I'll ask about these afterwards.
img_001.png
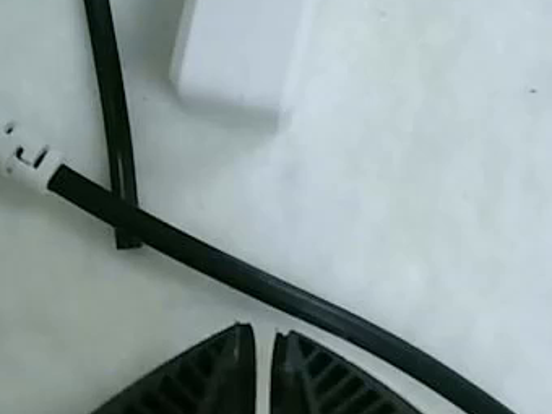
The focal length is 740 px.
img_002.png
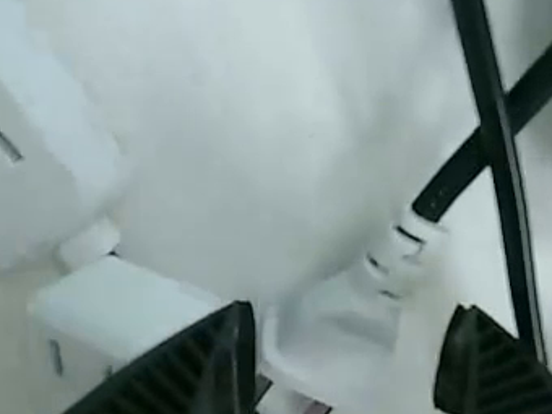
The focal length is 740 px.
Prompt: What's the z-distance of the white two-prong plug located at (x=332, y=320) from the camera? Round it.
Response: Around 5 inches.

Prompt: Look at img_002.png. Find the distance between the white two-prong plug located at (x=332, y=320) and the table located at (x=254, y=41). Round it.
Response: Around 2 inches.

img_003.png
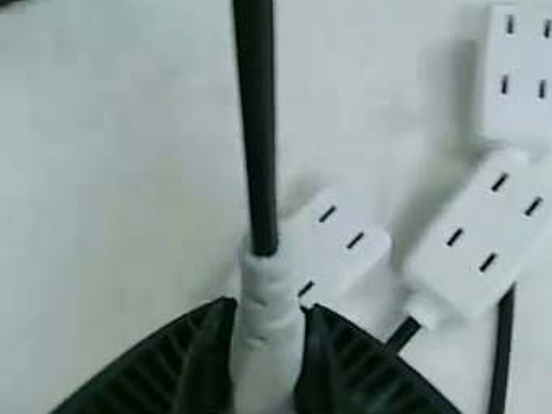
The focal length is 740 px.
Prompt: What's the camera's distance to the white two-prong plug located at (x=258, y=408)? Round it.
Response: Around 5 inches.

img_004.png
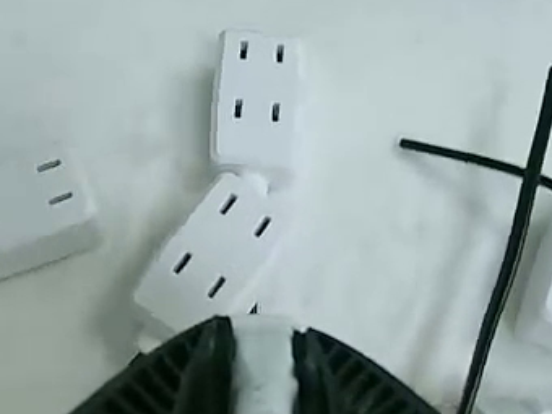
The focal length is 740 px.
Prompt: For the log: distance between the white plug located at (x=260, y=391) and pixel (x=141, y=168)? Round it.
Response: Around 5 inches.

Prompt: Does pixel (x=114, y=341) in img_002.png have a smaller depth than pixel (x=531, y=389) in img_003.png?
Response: Yes.

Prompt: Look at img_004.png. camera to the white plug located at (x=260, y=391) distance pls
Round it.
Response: Around 5 inches.

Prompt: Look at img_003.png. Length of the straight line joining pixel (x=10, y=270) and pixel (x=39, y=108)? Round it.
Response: Around 3 inches.

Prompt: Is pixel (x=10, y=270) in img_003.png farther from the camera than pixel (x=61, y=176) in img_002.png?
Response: Yes.

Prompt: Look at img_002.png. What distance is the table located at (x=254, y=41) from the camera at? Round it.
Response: Around 5 inches.

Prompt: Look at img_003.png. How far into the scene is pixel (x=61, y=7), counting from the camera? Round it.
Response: Around 12 inches.

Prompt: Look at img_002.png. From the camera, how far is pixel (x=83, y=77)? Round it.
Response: Around 5 inches.

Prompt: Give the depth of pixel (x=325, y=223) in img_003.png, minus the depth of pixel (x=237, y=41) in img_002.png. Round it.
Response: 4 inches.

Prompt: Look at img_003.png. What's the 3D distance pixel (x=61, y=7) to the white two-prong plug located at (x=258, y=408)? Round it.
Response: Around 9 inches.

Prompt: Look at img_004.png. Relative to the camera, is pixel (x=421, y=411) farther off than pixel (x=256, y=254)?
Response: No.

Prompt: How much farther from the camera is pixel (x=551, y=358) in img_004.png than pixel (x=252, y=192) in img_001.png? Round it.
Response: 3 inches.

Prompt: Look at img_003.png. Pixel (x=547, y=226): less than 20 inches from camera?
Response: Yes.

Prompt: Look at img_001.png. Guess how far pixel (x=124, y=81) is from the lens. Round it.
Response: Around 6 inches.

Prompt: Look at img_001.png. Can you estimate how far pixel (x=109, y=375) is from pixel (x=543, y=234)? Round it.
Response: Around 4 inches.

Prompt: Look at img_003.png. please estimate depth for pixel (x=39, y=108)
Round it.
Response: Around 11 inches.

